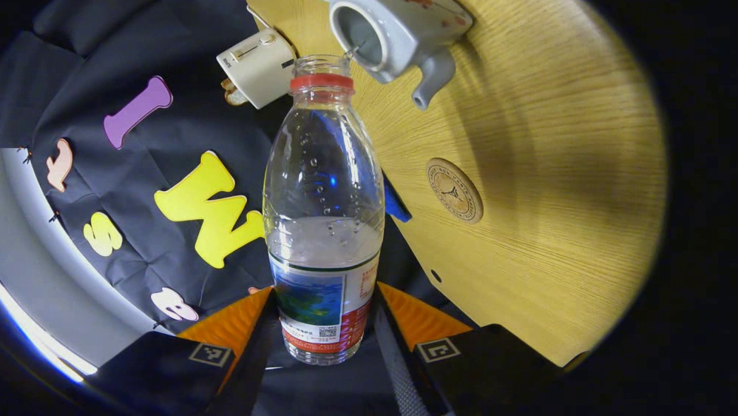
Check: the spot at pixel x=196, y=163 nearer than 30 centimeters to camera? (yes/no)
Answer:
no
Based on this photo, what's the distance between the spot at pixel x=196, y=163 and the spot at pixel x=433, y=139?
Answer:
611 millimeters
